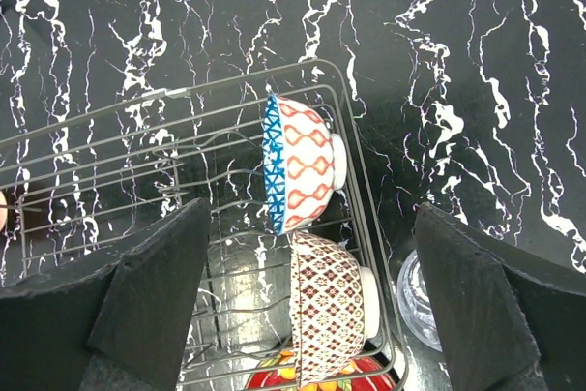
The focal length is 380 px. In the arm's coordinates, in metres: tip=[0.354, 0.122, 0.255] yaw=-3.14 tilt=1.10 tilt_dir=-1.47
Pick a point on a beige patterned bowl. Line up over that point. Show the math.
Beige patterned bowl: pixel (332, 317)
Spot straight below the gripper: (356, 232)
Error right in the picture: about -0.009 m
Error up in the picture: about -0.060 m
Picture right, in the arm's axes = (cos(yaw), sin(yaw)) = (cos(-3.14), sin(-3.14)) = (-1.000, -0.002)
Picture up, in the arm's axes = (-sin(yaw), cos(yaw)) = (0.002, -1.000)
Move = error right * picture right + error up * picture up = -0.009 * (-1.000, -0.002) + (-0.060) * (0.002, -1.000) = (0.009, 0.060) m
Target = tip + move = (0.354, 0.122) + (0.009, 0.060) = (0.363, 0.182) m
Length of the move = sqrt(0.009^2 + 0.060^2) = 0.061 m
Lined up already (within 0.02 m)? 0.061 >= 0.02, so no
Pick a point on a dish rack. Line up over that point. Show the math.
Dish rack: pixel (98, 187)
Spot straight below the gripper: (356, 232)
Error right in the picture: about -0.299 m
Error up in the picture: about 0.054 m
Picture right, in the arm's axes = (cos(yaw), sin(yaw)) = (cos(-3.14), sin(-3.14)) = (-1.000, -0.002)
Picture up, in the arm's axes = (-sin(yaw), cos(yaw)) = (0.002, -1.000)
Move = error right * picture right + error up * picture up = -0.299 * (-1.000, -0.002) + 0.054 * (0.002, -1.000) = (0.299, -0.053) m
Target = tip + move = (0.354, 0.122) + (0.299, -0.053) = (0.653, 0.069) m
Length of the move = sqrt(0.299^2 + (-0.053)^2) = 0.304 m
Lined up already (within 0.02 m)? 0.304 >= 0.02, so no
